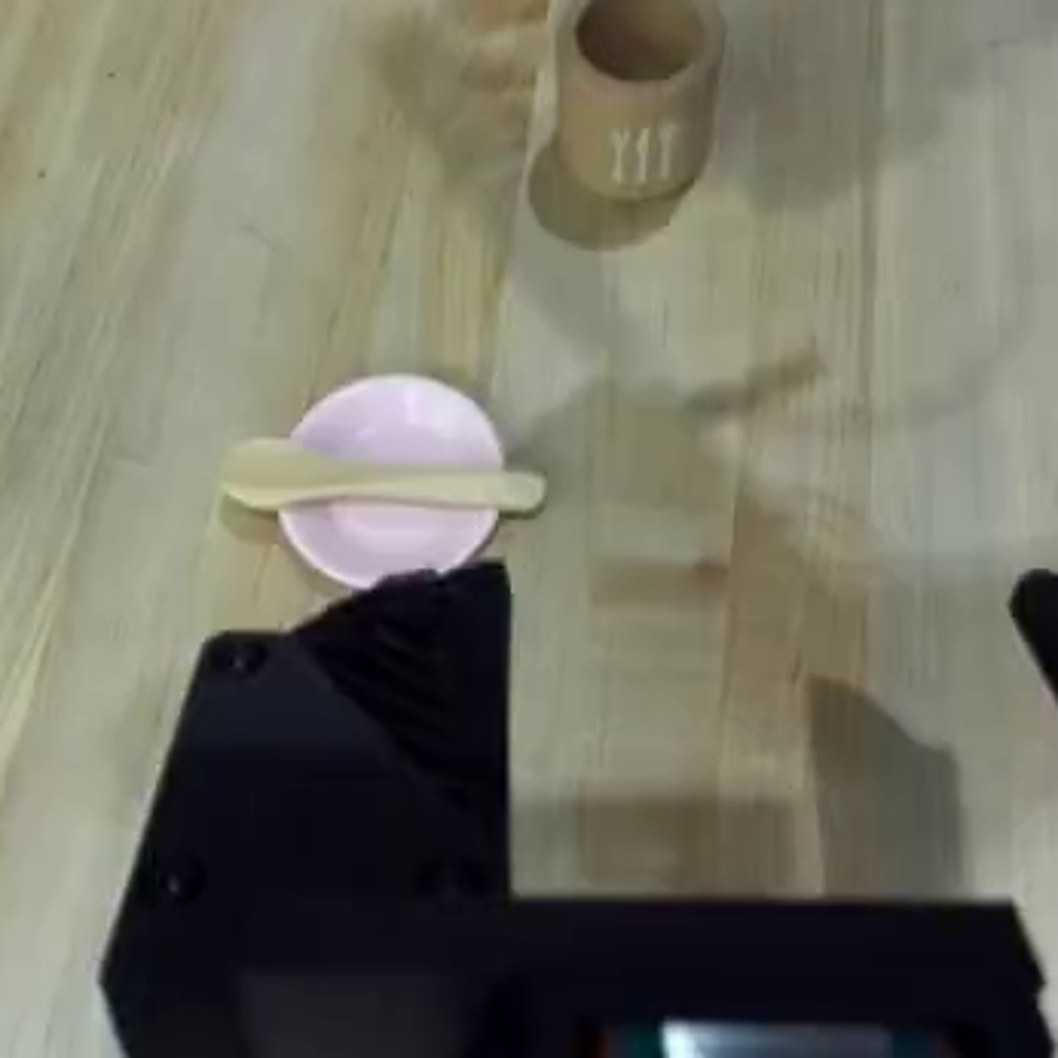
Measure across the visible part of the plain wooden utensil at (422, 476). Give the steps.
Real size: about 10.9 cm
Endpoints: (221, 474), (542, 478)
Size in pixels = sqrt((542 - 221)^2 + (478 - 474)^2) = 321 px
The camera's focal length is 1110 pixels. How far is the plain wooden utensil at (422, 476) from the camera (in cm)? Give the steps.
Distance = focal length * real size / size in pixels = 1110 * 10.9 / 321 = 37.7 cm
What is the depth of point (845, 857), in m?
0.34
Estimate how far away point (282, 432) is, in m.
0.40
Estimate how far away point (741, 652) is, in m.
0.37
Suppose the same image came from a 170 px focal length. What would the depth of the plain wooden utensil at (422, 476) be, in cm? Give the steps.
Distance = focal length * real size / size in pixels = 170 * 10.9 / 321 = 5.8 cm
